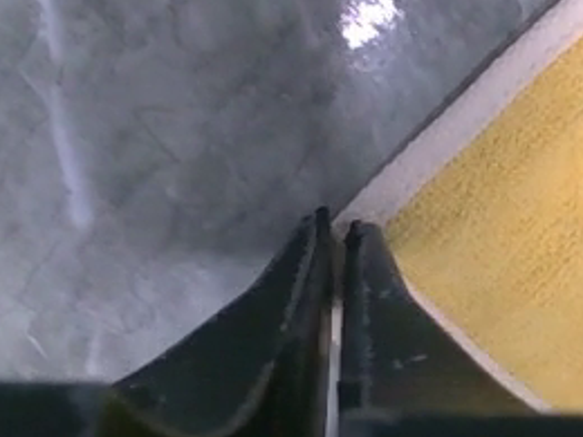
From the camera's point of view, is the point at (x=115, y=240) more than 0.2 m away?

No.

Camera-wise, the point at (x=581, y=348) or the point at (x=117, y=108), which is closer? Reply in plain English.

I'd say the point at (x=117, y=108).

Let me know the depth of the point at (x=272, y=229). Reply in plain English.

0.153 m.

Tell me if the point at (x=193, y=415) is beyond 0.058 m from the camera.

Yes.

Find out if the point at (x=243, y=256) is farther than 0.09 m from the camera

Yes.

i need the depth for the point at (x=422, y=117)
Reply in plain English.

That's 0.144 m.

